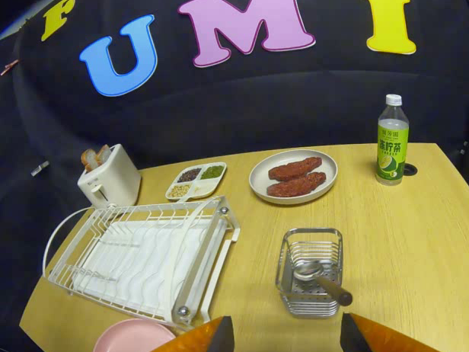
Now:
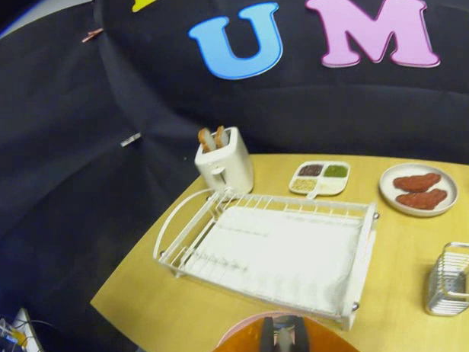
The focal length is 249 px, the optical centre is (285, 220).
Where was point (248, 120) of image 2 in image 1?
[136, 135]
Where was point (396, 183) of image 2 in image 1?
[270, 174]
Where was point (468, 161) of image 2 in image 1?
[367, 140]
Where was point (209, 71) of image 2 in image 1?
[97, 91]
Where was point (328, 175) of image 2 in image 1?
[204, 177]
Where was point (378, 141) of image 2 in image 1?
[261, 135]
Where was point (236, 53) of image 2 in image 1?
[117, 70]
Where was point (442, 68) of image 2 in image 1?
[319, 47]
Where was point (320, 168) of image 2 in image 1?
[198, 171]
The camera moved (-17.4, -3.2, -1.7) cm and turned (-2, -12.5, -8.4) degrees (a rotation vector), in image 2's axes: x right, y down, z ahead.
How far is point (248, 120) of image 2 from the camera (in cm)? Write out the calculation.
Same point in image 1: (136, 135)
Lens distortion: too large to triangulate
Estimated depth ≈ 82.9 cm
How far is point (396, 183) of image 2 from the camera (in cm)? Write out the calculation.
Same point in image 1: (270, 174)
Lens distortion: too large to triangulate
Estimated depth ≈ 59.0 cm
